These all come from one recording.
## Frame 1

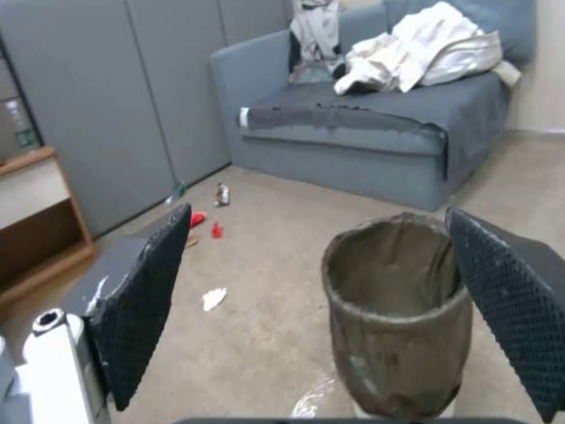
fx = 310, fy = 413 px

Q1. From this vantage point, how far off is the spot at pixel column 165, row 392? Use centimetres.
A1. 79.2 cm

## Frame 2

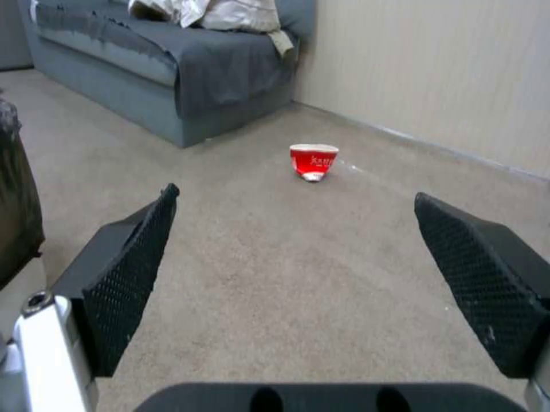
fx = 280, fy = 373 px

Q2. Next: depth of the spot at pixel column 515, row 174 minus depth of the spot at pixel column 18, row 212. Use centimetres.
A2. 63.4 cm

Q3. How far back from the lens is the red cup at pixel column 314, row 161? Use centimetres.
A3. 90.3 cm

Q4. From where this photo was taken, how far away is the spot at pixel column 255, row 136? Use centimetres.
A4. 115.8 cm

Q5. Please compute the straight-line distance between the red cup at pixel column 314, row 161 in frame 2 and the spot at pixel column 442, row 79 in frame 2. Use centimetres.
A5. 67.7 cm

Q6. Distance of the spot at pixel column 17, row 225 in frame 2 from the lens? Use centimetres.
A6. 43.6 cm

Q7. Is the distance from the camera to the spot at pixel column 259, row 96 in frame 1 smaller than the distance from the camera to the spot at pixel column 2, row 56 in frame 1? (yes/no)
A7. no

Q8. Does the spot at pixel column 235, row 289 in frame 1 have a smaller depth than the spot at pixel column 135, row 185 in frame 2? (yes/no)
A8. no

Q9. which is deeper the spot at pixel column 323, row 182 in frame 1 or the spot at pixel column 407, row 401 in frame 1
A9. the spot at pixel column 323, row 182 in frame 1

